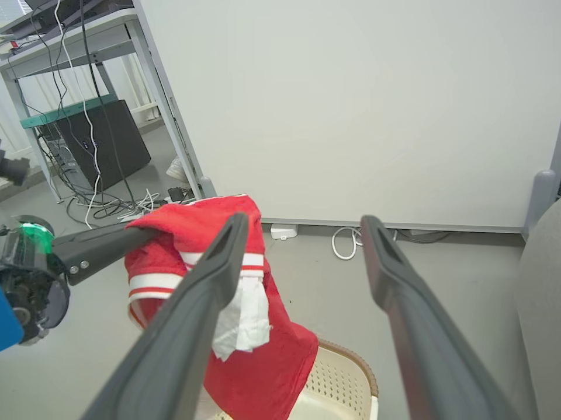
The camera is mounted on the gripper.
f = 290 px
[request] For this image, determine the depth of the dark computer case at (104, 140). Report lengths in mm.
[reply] roughly 1876 mm
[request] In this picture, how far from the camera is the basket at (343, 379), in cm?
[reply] roughly 46.7 cm
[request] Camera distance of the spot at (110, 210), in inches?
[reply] roughly 63.2 in
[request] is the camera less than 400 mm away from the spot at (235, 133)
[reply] no
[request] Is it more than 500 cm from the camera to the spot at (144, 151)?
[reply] no
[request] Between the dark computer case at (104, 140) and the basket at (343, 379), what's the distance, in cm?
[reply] roughly 199.0 cm
